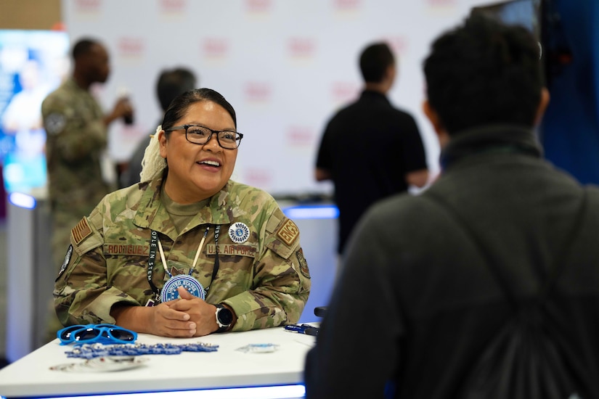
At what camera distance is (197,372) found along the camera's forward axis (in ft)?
5.64

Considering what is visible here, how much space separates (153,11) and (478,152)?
239 inches

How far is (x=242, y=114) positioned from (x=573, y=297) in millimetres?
5912

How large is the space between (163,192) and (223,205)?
205mm

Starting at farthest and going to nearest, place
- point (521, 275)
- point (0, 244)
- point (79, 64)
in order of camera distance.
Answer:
point (0, 244) → point (79, 64) → point (521, 275)

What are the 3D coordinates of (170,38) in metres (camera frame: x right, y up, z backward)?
(-1.16, 1.46, -6.94)

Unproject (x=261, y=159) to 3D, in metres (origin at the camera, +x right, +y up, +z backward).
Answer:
(-0.35, 0.37, -7.07)

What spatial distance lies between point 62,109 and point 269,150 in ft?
8.67

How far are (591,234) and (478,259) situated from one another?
0.20 meters

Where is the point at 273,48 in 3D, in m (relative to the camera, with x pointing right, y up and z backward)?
(-0.24, 1.39, -7.06)

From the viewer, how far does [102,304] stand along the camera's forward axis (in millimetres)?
2199

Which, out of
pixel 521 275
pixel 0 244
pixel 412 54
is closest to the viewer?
pixel 521 275

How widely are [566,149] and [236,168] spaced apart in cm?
269

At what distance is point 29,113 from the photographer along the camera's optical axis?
784 cm

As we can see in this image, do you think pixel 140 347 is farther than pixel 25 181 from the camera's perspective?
No

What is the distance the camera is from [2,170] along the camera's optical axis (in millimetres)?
6867

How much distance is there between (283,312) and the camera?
90.6 inches

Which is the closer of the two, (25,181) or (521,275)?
(521,275)

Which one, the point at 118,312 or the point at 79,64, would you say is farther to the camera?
the point at 79,64

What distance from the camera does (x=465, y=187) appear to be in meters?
1.24

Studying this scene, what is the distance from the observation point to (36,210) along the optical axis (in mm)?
4941

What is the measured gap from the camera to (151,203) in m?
2.41

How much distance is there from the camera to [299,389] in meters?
1.80
